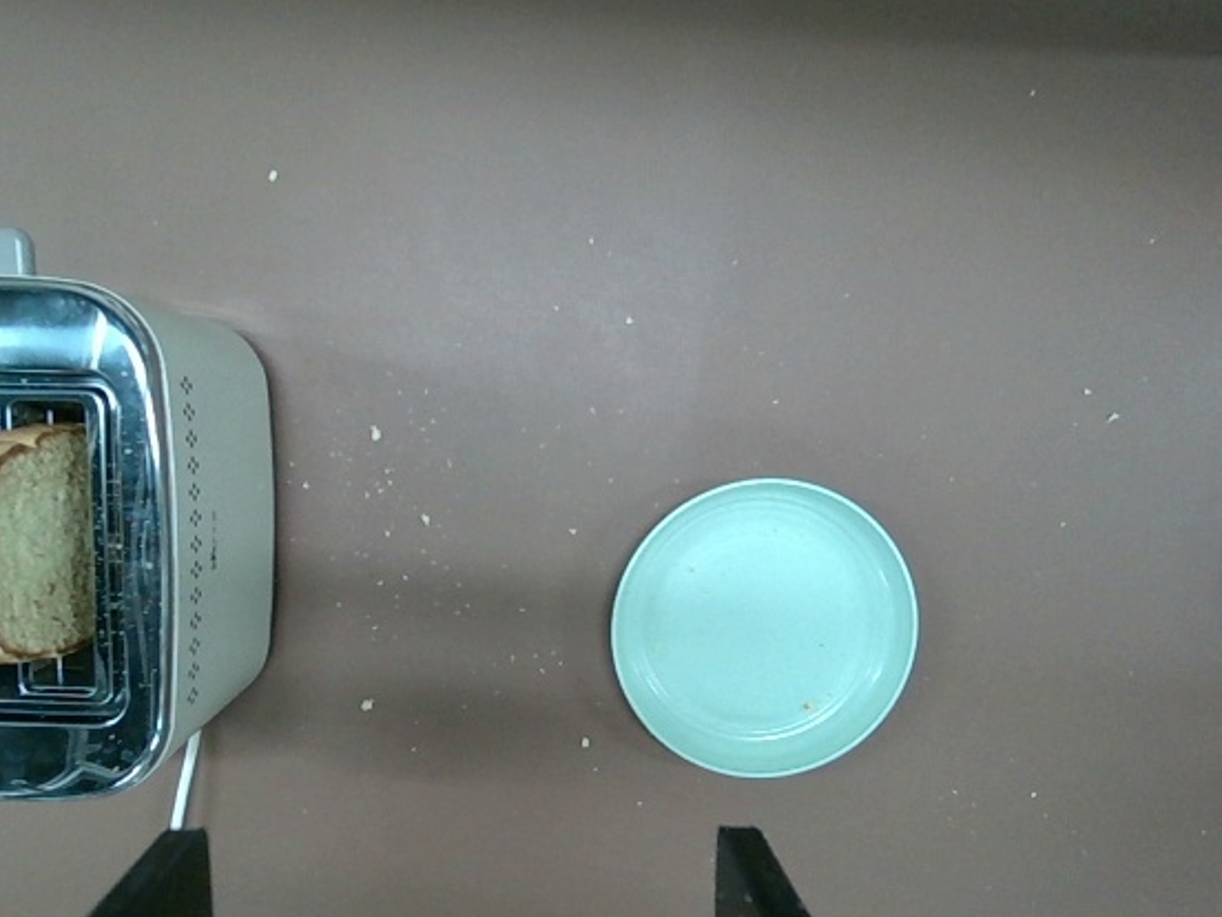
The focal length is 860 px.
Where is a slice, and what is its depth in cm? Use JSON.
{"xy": [14, 528], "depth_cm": 36.6}
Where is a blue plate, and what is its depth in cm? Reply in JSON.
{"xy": [767, 601], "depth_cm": 57.4}
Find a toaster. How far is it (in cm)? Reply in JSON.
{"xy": [5, 346], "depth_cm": 38.5}
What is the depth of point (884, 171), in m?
0.55
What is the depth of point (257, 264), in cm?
55.8
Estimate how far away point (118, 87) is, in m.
0.55
